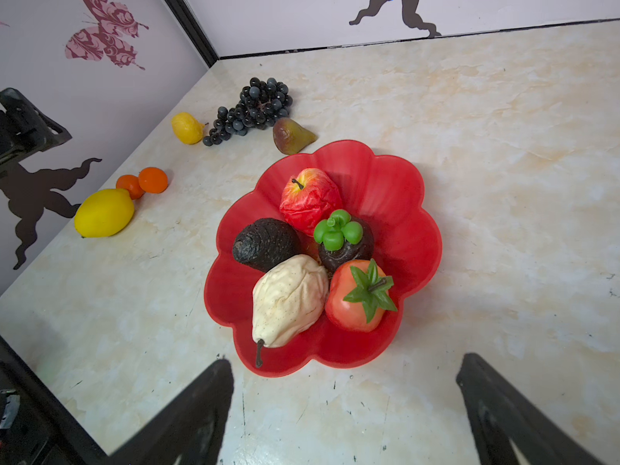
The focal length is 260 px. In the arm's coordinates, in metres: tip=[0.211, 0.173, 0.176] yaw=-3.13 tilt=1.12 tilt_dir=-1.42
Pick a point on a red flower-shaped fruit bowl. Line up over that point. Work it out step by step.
Red flower-shaped fruit bowl: pixel (398, 224)
Where the gripper would land: (403, 405)
Gap right in the image ≈ 0.018 m
Gap up in the image ≈ 0.154 m
Image right, in the arm's axes = (cos(yaw), sin(yaw)) = (cos(-3.13), sin(-3.13)) = (-1.000, -0.012)
Image up, in the arm's axes = (-sin(yaw), cos(yaw)) = (0.012, -1.000)
Move = gap right * image right + gap up * image up = 0.018 * (-1.000, -0.012) + 0.154 * (0.012, -1.000) = (-0.016, -0.154) m
Goal = tip + move = (0.211, 0.173) + (-0.016, -0.154) = (0.195, 0.019) m
Length of the move = sqrt((-0.016)^2 + (-0.154)^2) = 0.155 m
Lined up before the move (within 0.02 m)? 0.155 >= 0.02, so no
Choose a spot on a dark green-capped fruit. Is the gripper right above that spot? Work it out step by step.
Dark green-capped fruit: pixel (344, 241)
Where the gripper would land: (403, 405)
Gap right in the image ≈ -0.035 m
Gap up in the image ≈ 0.124 m
Image right, in the arm's axes = (cos(yaw), sin(yaw)) = (cos(-3.13), sin(-3.13)) = (-1.000, -0.012)
Image up, in the arm's axes = (-sin(yaw), cos(yaw)) = (0.012, -1.000)
Move = gap right * image right + gap up * image up = -0.035 * (-1.000, -0.012) + 0.124 * (0.012, -1.000) = (0.036, -0.124) m
Goal = tip + move = (0.211, 0.173) + (0.036, -0.124) = (0.247, 0.049) m
Length of the move = sqrt(0.036^2 + (-0.124)^2) = 0.129 m
Lined up (within 0.02 m)? 0.129 >= 0.02, so no
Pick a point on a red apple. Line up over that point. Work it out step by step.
Red apple: pixel (310, 199)
Where the gripper would land: (403, 405)
Gap right in the image ≈ -0.069 m
Gap up in the image ≈ 0.170 m
Image right, in the arm's axes = (cos(yaw), sin(yaw)) = (cos(-3.13), sin(-3.13)) = (-1.000, -0.012)
Image up, in the arm's axes = (-sin(yaw), cos(yaw)) = (0.012, -1.000)
Move = gap right * image right + gap up * image up = -0.069 * (-1.000, -0.012) + 0.170 * (0.012, -1.000) = (0.071, -0.169) m
Goal = tip + move = (0.211, 0.173) + (0.071, -0.169) = (0.282, 0.004) m
Length of the move = sqrt(0.071^2 + (-0.169)^2) = 0.183 m
Lined up before the move (within 0.02 m)? 0.183 >= 0.02, so no
